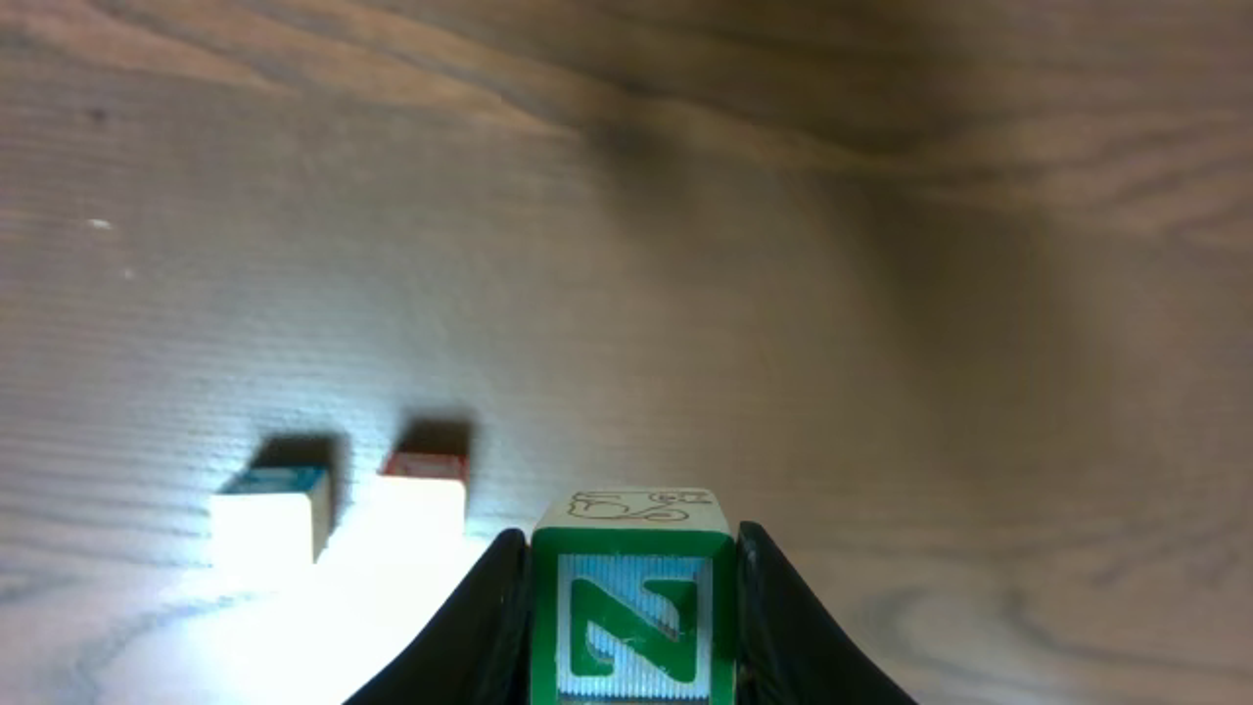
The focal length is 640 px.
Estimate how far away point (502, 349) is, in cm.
24.7
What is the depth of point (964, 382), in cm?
29.1
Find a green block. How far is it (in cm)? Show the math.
Pixel: (633, 637)
Opposite edges: (535, 596), (733, 596)
Apparent span = 733 − 535 = 198 px
Physical span ≈ 2.6 cm
Distance = focal length × physical span / apparent span = 640 × 2.6 / 198 = 8.4 cm
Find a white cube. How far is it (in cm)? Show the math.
Pixel: (271, 506)
Opposite edges: (270, 469), (270, 574)
Apparent span = 574 − 469 = 105 px
Physical span ≈ 3.7 cm
Distance = focal length × physical span / apparent span = 640 × 3.7 / 105 = 22.6 cm
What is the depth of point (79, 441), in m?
0.221
